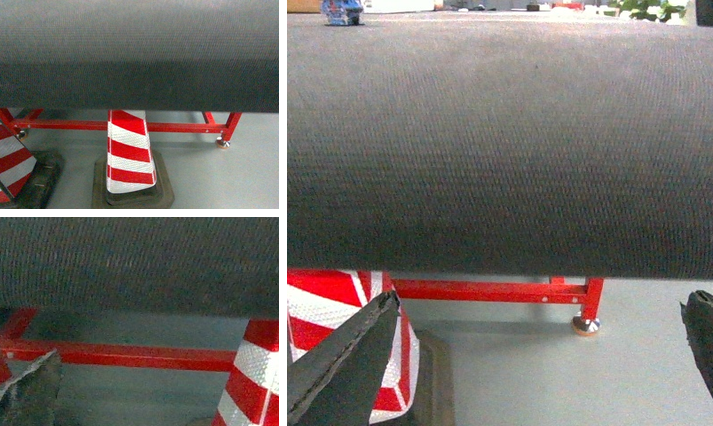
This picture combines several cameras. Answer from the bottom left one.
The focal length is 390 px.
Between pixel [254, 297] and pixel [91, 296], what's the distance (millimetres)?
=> 58
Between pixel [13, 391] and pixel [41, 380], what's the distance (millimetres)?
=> 12
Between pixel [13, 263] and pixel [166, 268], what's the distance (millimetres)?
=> 52
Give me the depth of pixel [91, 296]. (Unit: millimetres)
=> 144
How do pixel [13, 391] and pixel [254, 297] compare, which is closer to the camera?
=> pixel [13, 391]
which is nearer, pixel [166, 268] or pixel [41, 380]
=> pixel [41, 380]
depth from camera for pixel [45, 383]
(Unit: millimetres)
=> 102
